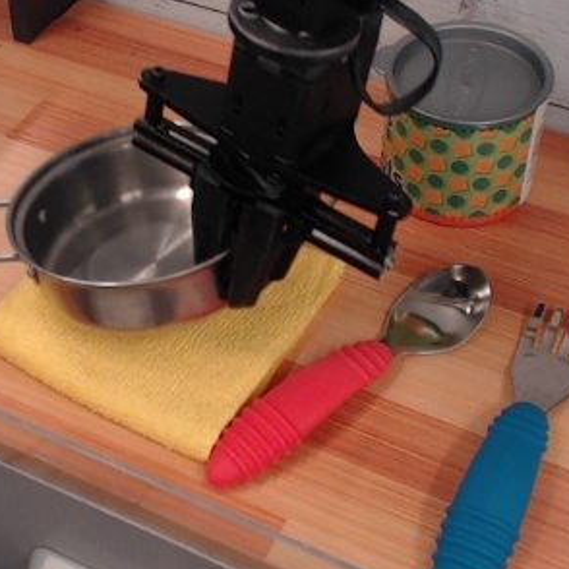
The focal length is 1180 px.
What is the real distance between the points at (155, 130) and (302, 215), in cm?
6.1
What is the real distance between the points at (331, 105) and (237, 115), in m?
0.031
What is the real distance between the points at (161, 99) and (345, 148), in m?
0.063
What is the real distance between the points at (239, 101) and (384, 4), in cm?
5.4
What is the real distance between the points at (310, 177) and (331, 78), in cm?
3.1
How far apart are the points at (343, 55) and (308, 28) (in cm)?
1.5
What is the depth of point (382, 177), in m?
0.372
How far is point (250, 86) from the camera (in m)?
0.358
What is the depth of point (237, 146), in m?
0.372
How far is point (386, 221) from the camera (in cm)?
36.6
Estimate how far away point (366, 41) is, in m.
0.370
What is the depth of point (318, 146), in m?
0.379
